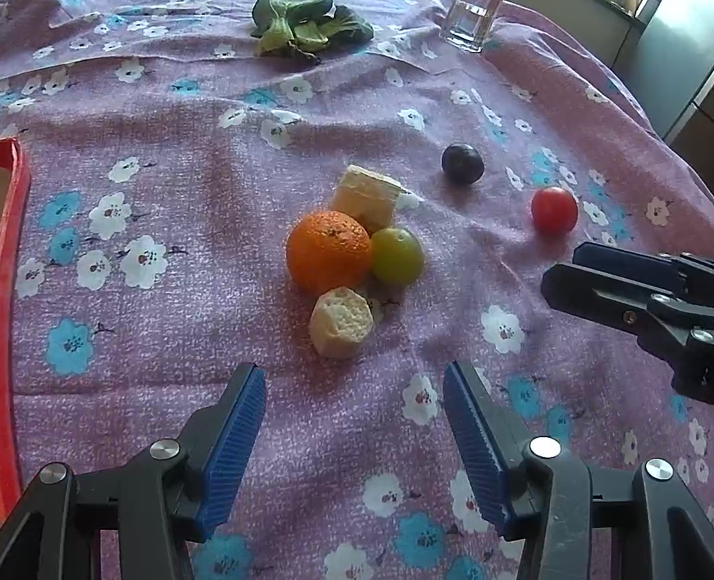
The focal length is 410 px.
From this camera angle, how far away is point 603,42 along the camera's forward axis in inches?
49.16

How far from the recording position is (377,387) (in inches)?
6.32

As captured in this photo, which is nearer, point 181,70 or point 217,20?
point 181,70

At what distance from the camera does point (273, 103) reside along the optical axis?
0.812 feet

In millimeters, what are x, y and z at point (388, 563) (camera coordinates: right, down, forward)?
(11, 101, 124)

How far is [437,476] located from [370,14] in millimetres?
464

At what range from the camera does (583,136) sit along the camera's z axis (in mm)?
328

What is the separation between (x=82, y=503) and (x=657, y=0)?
2.018 metres

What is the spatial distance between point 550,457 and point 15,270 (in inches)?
8.57

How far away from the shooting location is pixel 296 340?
16.4cm

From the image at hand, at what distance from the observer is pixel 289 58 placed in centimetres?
28.0

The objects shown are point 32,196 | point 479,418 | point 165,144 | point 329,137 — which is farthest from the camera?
point 329,137

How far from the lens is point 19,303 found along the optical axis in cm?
13.6

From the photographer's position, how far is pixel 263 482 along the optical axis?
0.131 metres

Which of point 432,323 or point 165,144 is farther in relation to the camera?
point 165,144

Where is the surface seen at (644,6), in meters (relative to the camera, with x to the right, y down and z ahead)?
(1.206, -1.153, 1.045)

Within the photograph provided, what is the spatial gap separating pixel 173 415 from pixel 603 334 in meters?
0.224

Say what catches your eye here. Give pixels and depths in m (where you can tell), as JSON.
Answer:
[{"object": "red-rimmed tray", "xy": [0, 290]}, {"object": "red tomato", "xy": [554, 209], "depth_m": 0.229}, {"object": "green grape", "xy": [396, 255], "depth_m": 0.179}, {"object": "small glass bottle", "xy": [475, 7]}, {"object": "dark plum", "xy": [462, 163], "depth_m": 0.234}]
